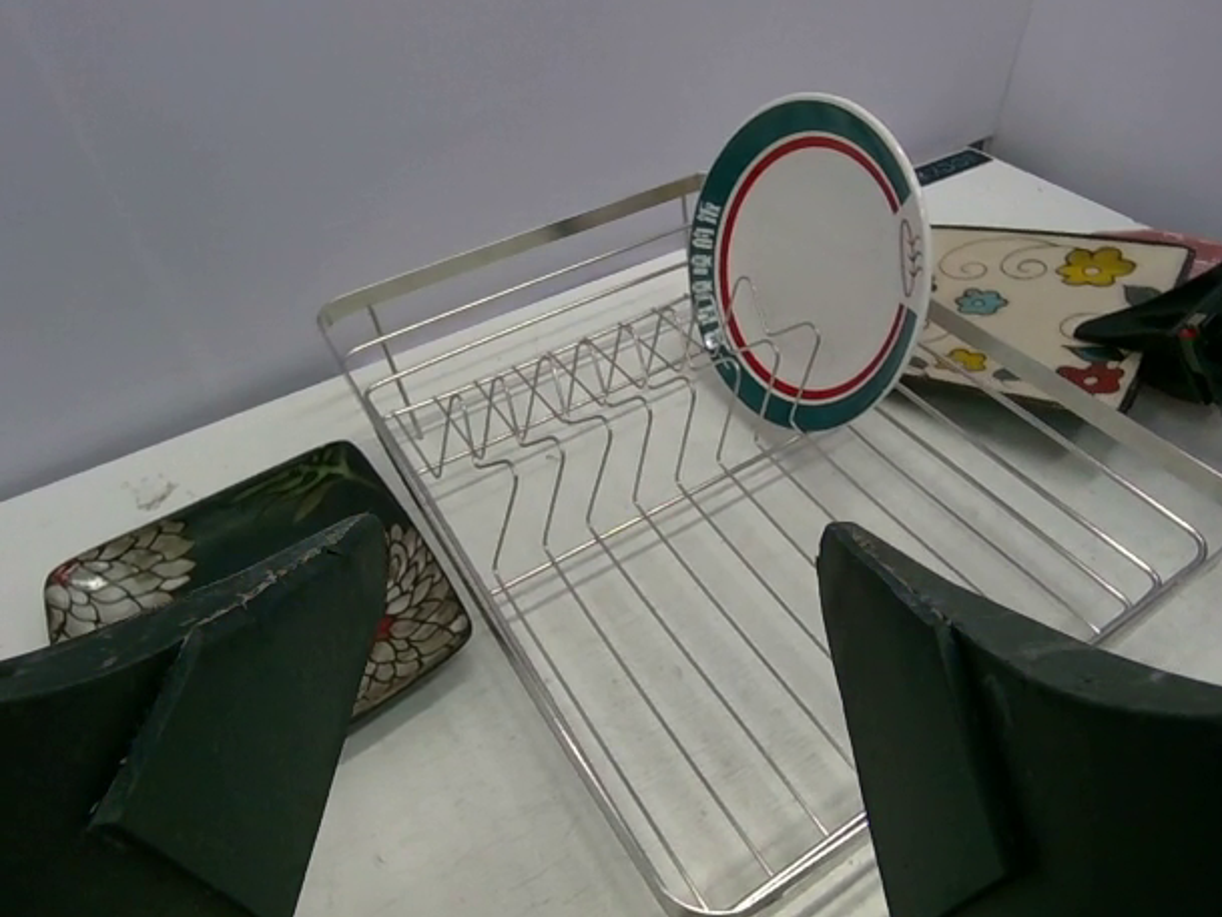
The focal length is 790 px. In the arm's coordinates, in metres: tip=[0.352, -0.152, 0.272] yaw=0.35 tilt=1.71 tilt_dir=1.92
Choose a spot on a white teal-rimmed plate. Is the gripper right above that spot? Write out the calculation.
White teal-rimmed plate: pixel (809, 245)
Going straight down, the gripper lands: below the picture
Offset right in the picture ~ 0.107 m
Offset up in the picture ~ 0.338 m
Picture right, in the arm's axes = (cos(yaw), sin(yaw)) = (cos(0.35), sin(0.35)) = (0.939, 0.343)
Picture up, in the arm's axes = (-sin(yaw), cos(yaw)) = (-0.343, 0.939)
Move = offset right * picture right + offset up * picture up = 0.107 * (0.939, 0.343) + 0.338 * (-0.343, 0.939) = (-0.015, 0.354) m
Goal = tip + move = (0.352, -0.152) + (-0.015, 0.354) = (0.337, 0.202) m
Length of the move = sqrt((-0.015)**2 + 0.354**2) = 0.354 m
Lined up (within 0.02 m)? 0.354 >= 0.02, so no
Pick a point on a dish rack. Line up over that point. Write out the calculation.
Dish rack: pixel (623, 516)
Going straight down, the gripper lands: below the picture
Offset right in the picture ~ -0.011 m
Offset up in the picture ~ 0.235 m
Picture right, in the arm's axes = (cos(yaw), sin(yaw)) = (cos(0.35), sin(0.35)) = (0.939, 0.343)
Picture up, in the arm's axes = (-sin(yaw), cos(yaw)) = (-0.343, 0.939)
Move = offset right * picture right + offset up * picture up = -0.011 * (0.939, 0.343) + 0.235 * (-0.343, 0.939) = (-0.091, 0.217) m
Goal = tip + move = (0.352, -0.152) + (-0.091, 0.217) = (0.261, 0.065) m
Length of the move = sqrt((-0.091)**2 + 0.217**2) = 0.235 m
Already lined up (within 0.02 m)? 0.235 >= 0.02, so no
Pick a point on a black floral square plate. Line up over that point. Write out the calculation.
Black floral square plate: pixel (145, 570)
Going straight down, the gripper lands: below the picture
Offset right in the picture ~ -0.291 m
Offset up in the picture ~ 0.187 m
Picture right, in the arm's axes = (cos(yaw), sin(yaw)) = (cos(0.35), sin(0.35)) = (0.939, 0.343)
Picture up, in the arm's axes = (-sin(yaw), cos(yaw)) = (-0.343, 0.939)
Move = offset right * picture right + offset up * picture up = -0.291 * (0.939, 0.343) + 0.187 * (-0.343, 0.939) = (-0.337, 0.076) m
Goal = tip + move = (0.352, -0.152) + (-0.337, 0.076) = (0.015, -0.076) m
Length of the move = sqrt((-0.337)**2 + 0.076**2) = 0.345 m
Already lined up (within 0.02 m)? 0.345 >= 0.02, so no
